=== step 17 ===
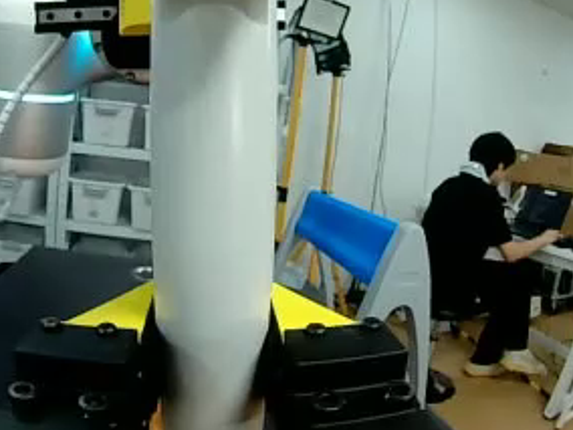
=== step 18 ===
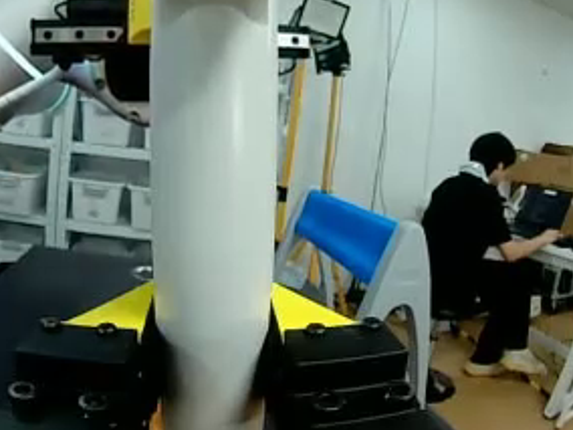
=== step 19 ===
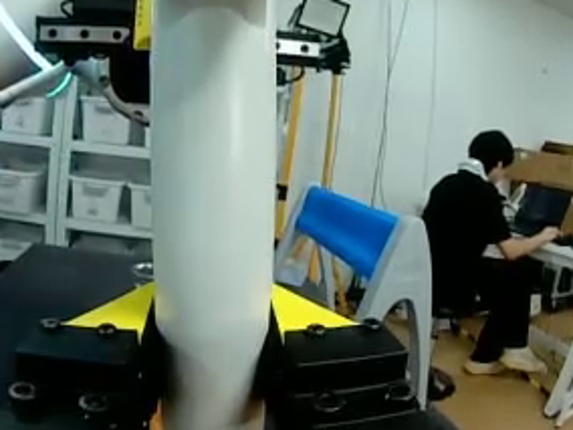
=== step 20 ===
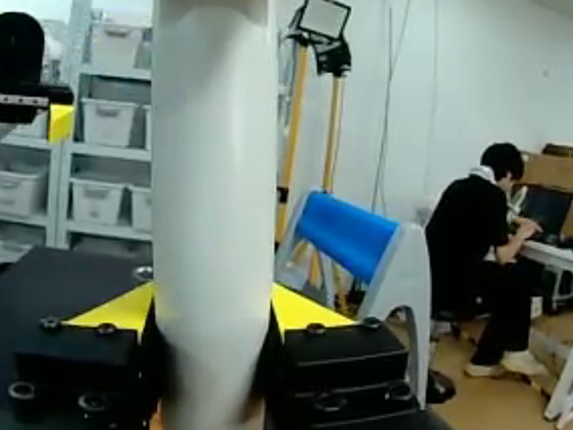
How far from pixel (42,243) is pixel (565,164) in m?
4.0

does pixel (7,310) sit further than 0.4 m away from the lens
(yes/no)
yes

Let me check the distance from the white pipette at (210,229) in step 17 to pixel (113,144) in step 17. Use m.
2.2

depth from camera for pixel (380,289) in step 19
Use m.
0.4

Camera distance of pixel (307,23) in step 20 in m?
1.9

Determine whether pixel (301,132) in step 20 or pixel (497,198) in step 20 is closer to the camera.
pixel (497,198) in step 20

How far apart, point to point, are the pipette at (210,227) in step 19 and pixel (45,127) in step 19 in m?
2.3

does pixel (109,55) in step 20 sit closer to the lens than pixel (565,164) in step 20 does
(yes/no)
yes

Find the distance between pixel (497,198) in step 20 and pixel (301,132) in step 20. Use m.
1.4

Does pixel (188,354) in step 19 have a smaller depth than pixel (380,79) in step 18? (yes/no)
yes

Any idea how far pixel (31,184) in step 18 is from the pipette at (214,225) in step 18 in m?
2.2

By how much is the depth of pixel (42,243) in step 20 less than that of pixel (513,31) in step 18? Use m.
1.1

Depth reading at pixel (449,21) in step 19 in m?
3.0

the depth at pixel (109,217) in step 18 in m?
2.1

